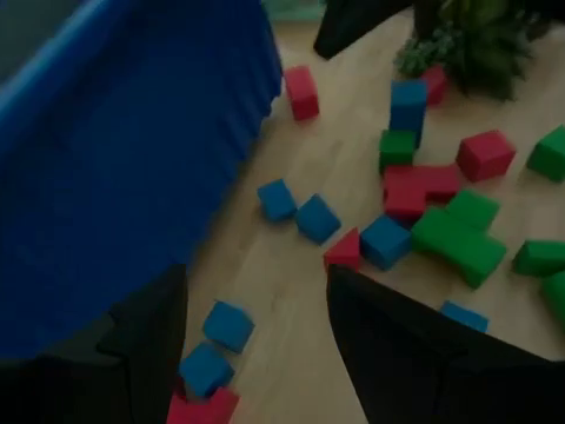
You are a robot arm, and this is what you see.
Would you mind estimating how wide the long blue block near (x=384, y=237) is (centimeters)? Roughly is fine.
4
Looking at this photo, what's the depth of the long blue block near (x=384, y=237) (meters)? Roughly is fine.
0.31
